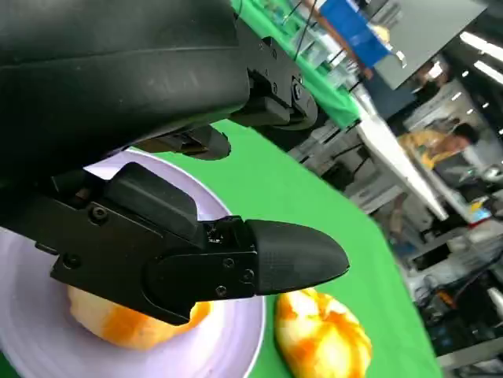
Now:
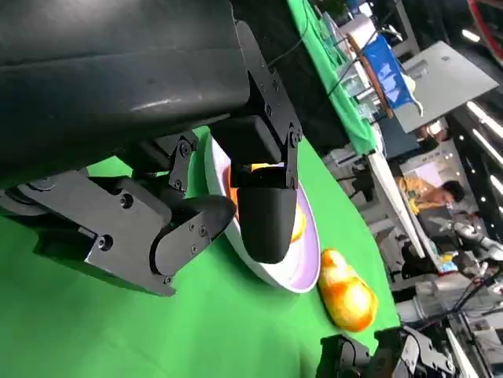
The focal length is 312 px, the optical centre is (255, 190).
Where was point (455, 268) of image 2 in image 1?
[486, 215]
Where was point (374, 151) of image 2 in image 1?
[360, 120]
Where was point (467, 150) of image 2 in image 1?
[474, 85]
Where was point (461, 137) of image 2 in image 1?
[464, 73]
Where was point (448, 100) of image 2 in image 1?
[433, 39]
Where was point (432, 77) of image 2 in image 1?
[409, 20]
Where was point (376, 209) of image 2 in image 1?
[382, 179]
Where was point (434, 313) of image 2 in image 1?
[474, 268]
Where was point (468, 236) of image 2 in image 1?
[493, 180]
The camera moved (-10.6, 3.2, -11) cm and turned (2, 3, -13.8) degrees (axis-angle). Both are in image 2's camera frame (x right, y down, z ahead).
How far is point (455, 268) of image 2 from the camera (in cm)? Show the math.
Match in image 1: (486, 215)
Lens distortion: small
Without the rotation = (486, 215) rotated by (-2, -3, 13.8) degrees = (450, 276)
Parallax in y = 276 - 268 = 8 px, too small to triangulate
Estimated depth: about 260.5 cm
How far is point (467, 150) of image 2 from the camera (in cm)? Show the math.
Match in image 1: (474, 85)
Lens distortion: small
Without the rotation = (474, 85) rotated by (-2, -3, 13.8) degrees = (465, 151)
Parallax in x = 465 - 467 = -2 px, too small to triangulate
Estimated depth: about 489.1 cm
